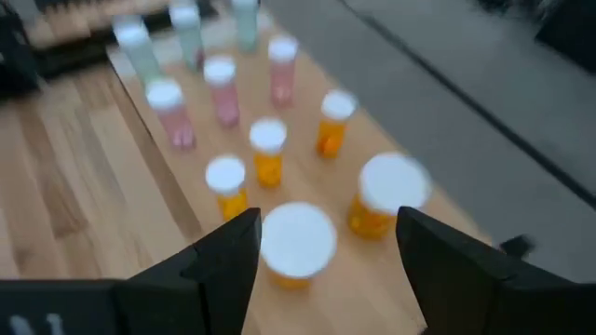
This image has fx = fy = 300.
(1) Tearing strips off a print of this image starting at its top, which of the white cap located at column 299, row 241 or the bottle located at column 164, row 91 is torn away first? Format: JSON
Solution: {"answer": "the bottle"}
(2) To set a block down between the white cap located at column 299, row 241 and the bottle located at column 164, row 91 in the image, which side of the white cap located at column 299, row 241 should it go on, left or right? Format: JSON
Solution: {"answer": "left"}
(3) A pointer held at the white cap located at column 299, row 241 should indicate the bottle located at column 164, row 91. Which way in the image does it aim horizontally, right or left? Format: JSON
Solution: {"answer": "left"}
